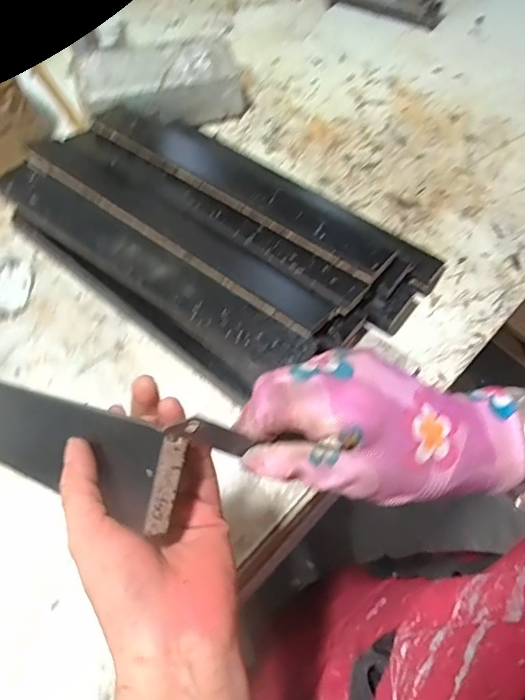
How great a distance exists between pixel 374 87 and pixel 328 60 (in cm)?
9.6

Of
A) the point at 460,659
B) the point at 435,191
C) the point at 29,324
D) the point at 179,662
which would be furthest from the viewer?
the point at 435,191

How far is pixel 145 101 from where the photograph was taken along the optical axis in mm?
634

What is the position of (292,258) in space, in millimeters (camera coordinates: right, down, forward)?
(30, -91, 503)

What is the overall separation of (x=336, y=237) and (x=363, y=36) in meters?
0.487

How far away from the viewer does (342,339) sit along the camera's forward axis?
480 millimetres

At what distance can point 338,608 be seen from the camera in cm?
46.9

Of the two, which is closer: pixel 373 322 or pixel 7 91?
pixel 373 322

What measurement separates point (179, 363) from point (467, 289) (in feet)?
1.054

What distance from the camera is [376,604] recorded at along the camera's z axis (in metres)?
0.381

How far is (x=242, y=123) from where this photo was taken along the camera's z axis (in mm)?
703

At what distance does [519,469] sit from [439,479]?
43 mm

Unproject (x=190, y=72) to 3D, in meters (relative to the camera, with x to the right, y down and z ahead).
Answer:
(-0.093, -0.358, 0.650)

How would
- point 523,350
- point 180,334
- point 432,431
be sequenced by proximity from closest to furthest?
1. point 432,431
2. point 180,334
3. point 523,350

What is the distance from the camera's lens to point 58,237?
0.521 metres

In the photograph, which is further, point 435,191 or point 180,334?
point 435,191

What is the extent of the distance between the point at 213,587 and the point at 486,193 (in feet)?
1.893

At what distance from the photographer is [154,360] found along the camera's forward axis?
1.662 ft

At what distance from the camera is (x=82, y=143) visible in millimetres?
595

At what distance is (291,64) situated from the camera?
0.761 metres

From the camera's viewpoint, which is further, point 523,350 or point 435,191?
point 523,350

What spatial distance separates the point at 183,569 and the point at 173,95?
596 mm

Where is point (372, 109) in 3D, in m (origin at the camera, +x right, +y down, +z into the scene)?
(0.155, -0.340, 0.711)
